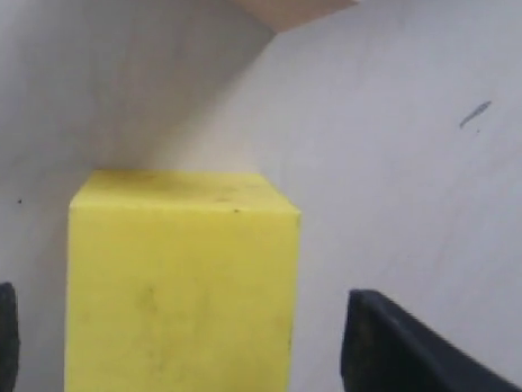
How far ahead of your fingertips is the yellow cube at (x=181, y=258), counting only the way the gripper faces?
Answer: The yellow cube at (x=181, y=258): 0.8 inches.
